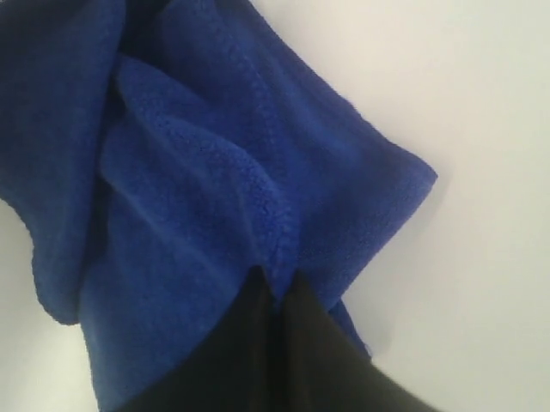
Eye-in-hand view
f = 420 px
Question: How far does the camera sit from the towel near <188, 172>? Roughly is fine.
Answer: 7 inches

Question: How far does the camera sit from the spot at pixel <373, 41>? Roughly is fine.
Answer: 8 inches

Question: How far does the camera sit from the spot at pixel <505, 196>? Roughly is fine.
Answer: 7 inches

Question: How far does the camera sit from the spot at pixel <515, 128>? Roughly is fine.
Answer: 7 inches

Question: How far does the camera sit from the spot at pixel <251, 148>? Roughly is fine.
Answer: 7 inches

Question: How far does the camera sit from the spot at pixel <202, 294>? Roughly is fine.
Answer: 7 inches

